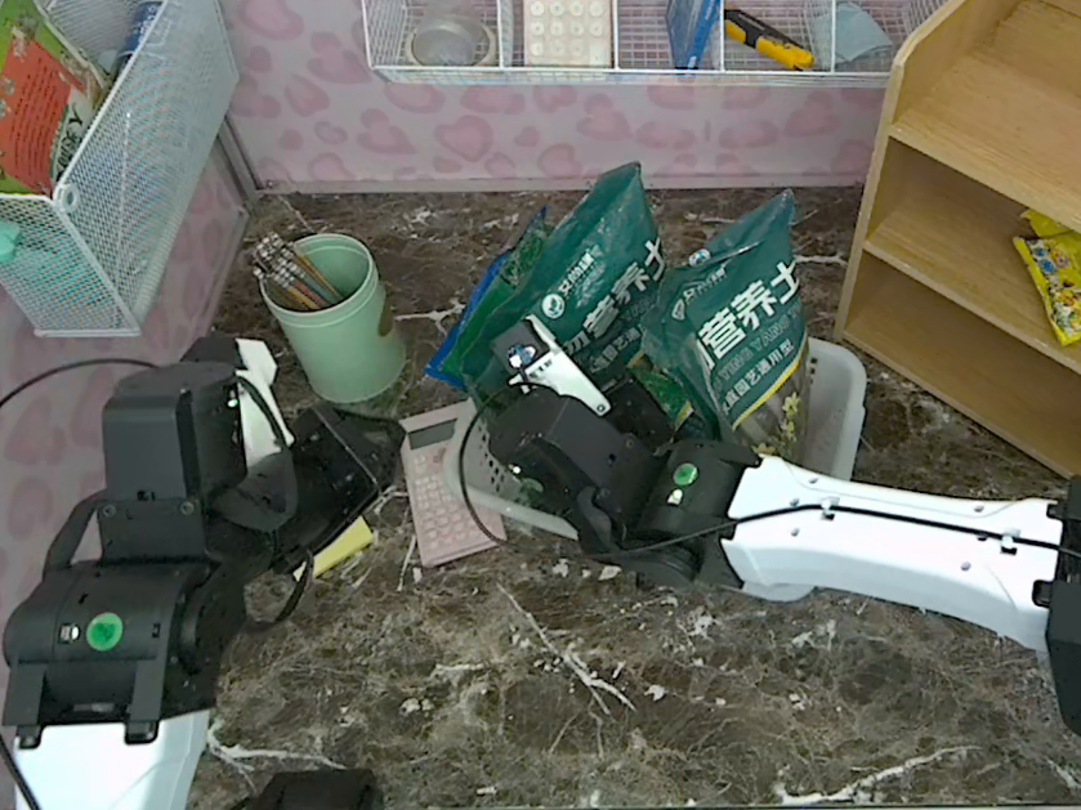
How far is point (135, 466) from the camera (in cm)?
46.4
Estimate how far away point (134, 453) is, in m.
0.463
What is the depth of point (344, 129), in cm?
120.9
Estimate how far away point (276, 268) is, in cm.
92.5
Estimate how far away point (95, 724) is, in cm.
40.5
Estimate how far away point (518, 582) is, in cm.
90.6
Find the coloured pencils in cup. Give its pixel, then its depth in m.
(296, 278), 0.931 m
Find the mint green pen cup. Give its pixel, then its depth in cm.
(354, 350), 97.4 cm
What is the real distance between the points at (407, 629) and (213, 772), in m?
0.186
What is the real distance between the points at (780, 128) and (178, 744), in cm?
95.3
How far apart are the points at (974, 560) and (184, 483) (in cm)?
39.2
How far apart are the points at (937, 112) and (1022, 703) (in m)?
0.518
